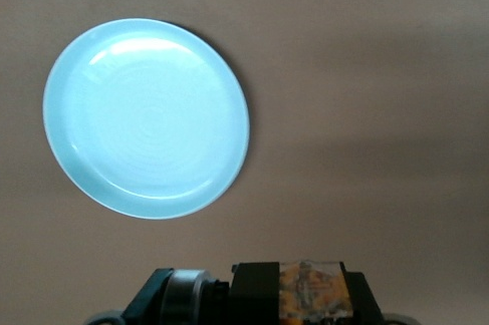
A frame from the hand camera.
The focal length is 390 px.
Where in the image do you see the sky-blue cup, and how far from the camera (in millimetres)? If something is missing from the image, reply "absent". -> absent
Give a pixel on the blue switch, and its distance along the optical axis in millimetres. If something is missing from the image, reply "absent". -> absent
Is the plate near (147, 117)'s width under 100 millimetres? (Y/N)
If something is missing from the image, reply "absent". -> N
